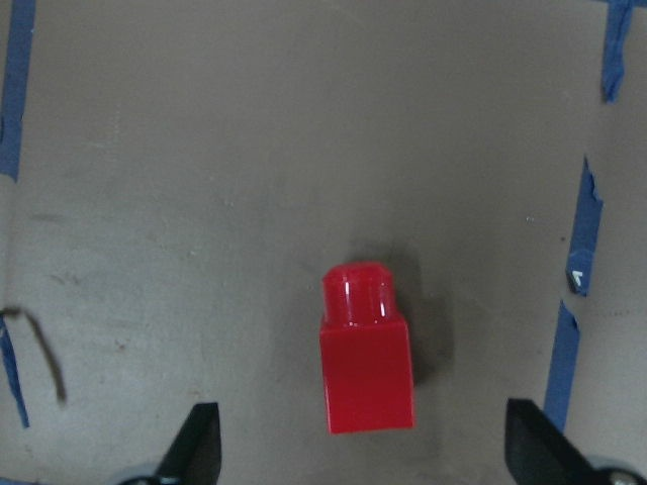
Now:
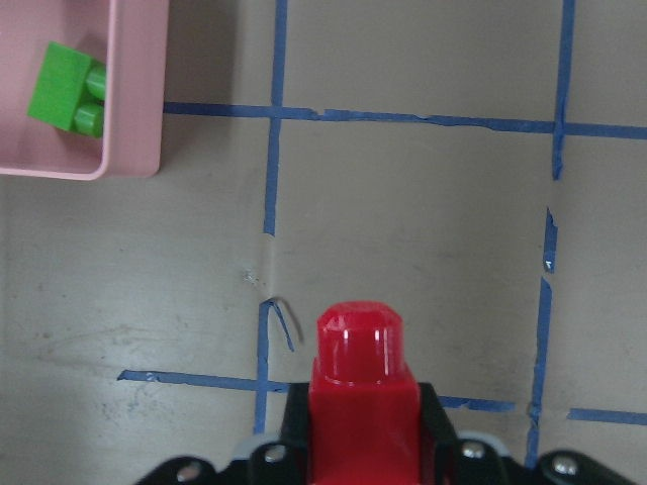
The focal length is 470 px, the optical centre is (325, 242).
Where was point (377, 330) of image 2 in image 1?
moved
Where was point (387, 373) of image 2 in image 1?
moved
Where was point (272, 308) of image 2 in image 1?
out of view
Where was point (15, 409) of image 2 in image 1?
out of view
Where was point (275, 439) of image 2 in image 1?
on the gripper
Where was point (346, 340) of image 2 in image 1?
moved
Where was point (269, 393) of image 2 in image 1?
out of view
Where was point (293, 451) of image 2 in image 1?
on the gripper
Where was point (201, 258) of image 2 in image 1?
out of view
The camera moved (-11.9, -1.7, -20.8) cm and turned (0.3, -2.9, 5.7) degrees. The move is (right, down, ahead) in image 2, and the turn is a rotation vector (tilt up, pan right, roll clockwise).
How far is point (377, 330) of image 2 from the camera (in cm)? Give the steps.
Same point in image 1: it moved, so can't triangulate
Depth ≈ 14.0 cm
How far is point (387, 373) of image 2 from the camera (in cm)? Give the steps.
Same point in image 1: it moved, so can't triangulate
Depth ≈ 13.9 cm
